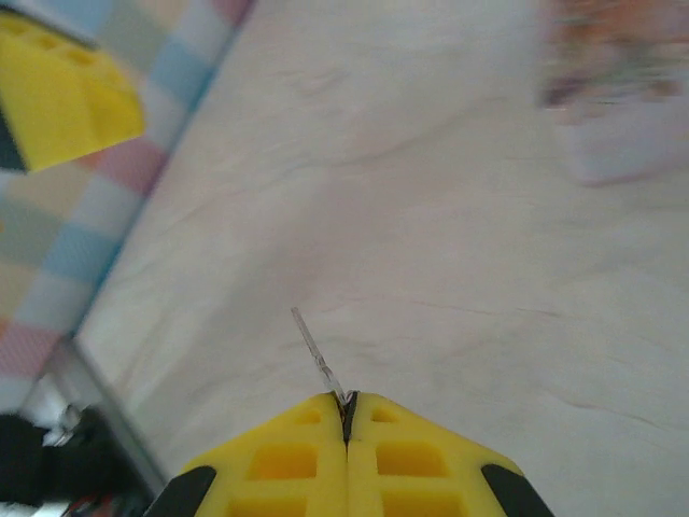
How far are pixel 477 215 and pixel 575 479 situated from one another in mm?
179

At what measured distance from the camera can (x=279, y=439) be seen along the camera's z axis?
7.2cm

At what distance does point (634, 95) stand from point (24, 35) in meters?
0.254

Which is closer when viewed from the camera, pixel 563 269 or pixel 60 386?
pixel 563 269

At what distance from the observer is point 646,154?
0.776 feet

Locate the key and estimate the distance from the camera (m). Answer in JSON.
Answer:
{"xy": [318, 357], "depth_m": 0.358}

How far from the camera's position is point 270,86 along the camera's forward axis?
1.893 feet

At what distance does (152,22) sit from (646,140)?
719 mm

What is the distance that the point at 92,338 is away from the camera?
0.624m

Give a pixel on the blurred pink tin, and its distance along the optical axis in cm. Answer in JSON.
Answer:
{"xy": [619, 97], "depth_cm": 19.9}

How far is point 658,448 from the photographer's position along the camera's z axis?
0.209 m

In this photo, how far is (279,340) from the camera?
39.2cm

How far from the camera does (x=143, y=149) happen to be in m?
0.712

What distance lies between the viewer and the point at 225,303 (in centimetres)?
46.1

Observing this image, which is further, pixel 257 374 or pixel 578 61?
pixel 257 374

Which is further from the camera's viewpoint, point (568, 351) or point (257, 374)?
point (257, 374)

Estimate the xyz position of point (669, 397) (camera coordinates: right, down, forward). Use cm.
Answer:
(16.8, 7.0, 21.4)

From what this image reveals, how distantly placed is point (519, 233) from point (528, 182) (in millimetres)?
40

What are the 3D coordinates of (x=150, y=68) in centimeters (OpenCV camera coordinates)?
(-31.0, -31.4, 68.7)
